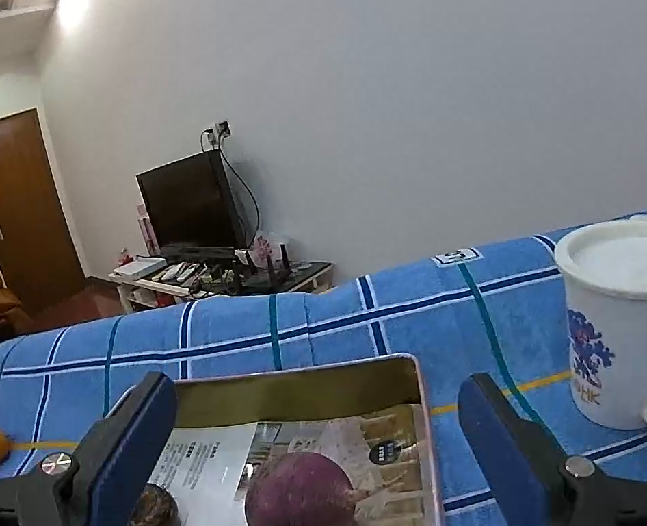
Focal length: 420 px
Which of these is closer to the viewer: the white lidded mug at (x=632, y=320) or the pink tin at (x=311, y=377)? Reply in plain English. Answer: The white lidded mug is closer to the camera.
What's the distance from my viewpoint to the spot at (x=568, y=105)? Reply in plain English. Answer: I'd say 92.1 cm.
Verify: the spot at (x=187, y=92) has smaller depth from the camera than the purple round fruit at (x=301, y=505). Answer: no
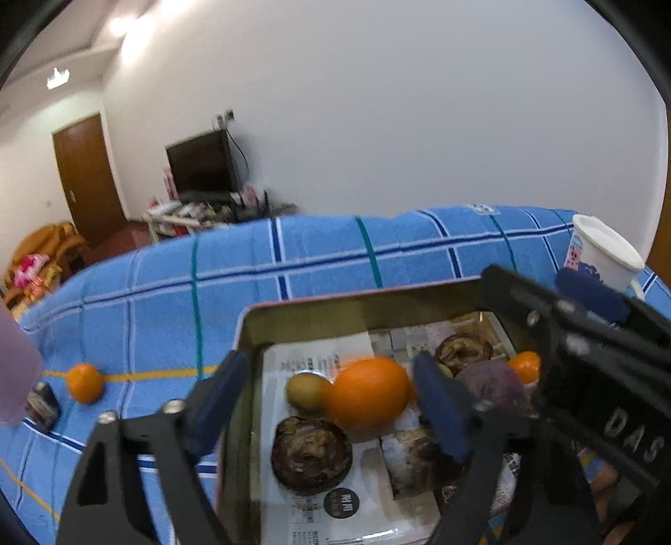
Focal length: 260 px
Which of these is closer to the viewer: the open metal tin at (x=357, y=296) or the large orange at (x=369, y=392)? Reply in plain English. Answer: The large orange is closer to the camera.
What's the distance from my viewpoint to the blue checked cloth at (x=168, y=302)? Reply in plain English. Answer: I'd say 19.9 cm.
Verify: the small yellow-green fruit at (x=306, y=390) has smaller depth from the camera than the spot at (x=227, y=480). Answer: no
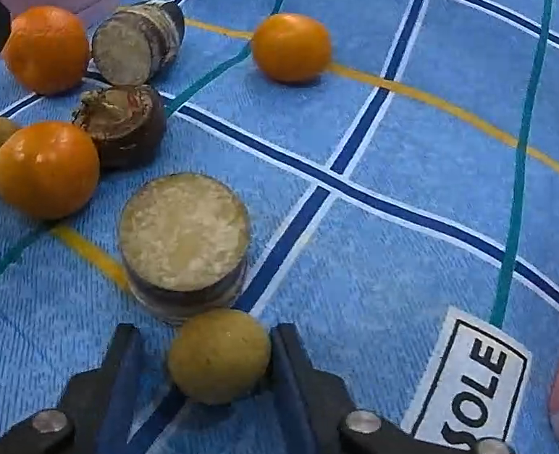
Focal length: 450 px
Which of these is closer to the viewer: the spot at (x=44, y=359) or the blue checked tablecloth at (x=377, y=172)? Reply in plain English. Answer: The spot at (x=44, y=359) is closer to the camera.
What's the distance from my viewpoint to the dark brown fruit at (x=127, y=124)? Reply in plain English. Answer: I'd say 16.0 cm.
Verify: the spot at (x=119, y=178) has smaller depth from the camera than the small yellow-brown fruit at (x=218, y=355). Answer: no
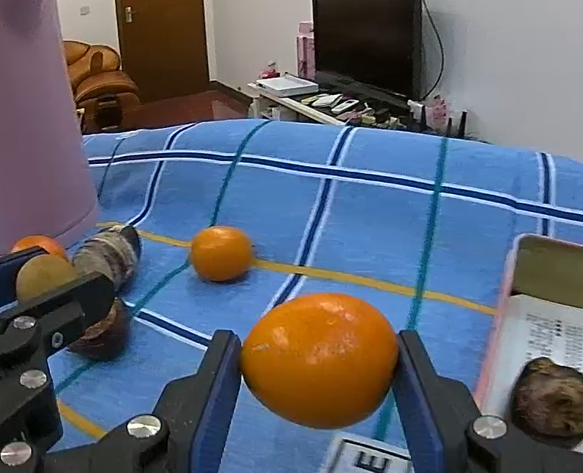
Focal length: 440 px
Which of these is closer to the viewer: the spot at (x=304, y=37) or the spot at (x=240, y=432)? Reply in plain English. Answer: The spot at (x=240, y=432) is closer to the camera.
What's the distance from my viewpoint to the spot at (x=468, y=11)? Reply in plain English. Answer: I'd say 141.2 cm.
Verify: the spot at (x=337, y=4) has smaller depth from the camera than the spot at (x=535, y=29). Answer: no
